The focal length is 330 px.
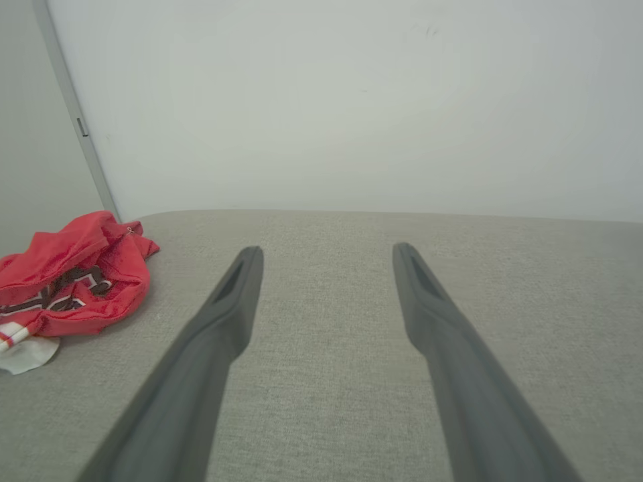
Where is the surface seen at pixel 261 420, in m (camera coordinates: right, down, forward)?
(-0.039, 0.116, 0.216)

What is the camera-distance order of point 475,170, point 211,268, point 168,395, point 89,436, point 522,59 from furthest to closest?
point 475,170 > point 522,59 > point 211,268 > point 89,436 > point 168,395

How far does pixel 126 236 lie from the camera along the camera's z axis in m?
0.371

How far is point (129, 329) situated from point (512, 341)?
12.64 inches

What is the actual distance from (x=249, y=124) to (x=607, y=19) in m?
0.628

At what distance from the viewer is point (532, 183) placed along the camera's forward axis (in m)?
0.596

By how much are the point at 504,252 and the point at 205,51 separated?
578 mm

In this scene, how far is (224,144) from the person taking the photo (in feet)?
2.137

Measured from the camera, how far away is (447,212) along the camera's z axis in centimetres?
64.6

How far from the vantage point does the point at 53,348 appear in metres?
0.272

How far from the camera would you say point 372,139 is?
60.4 centimetres

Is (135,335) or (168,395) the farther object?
(135,335)

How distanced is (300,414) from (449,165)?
0.530 m

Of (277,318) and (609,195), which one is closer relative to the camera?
(277,318)

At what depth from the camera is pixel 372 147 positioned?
0.612m

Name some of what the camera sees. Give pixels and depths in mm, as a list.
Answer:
- garment [51,288]: 286 mm

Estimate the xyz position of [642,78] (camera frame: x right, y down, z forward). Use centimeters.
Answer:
(54.3, -27.5, 48.6)

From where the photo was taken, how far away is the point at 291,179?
66.6cm
